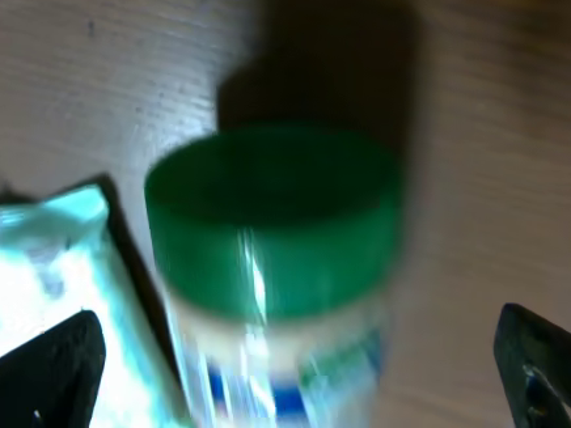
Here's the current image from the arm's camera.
> If the mint-green soft plastic pack were moved halfway toward the green lid, would it then be left of the green lid in the camera's view?
Yes
> Would sliding the mint-green soft plastic pack a little rightward in the image bring it nearer to the green lid?
Yes
> Would it be correct to say the green lid sits farther from the lens than the mint-green soft plastic pack?
No
> If y counts upward from the bottom of the image, does min(y of the green lid, y of the mint-green soft plastic pack) equal the y of the green lid?
No
> Does reaching the green lid with the camera take a longer move than reaching the mint-green soft plastic pack?
No
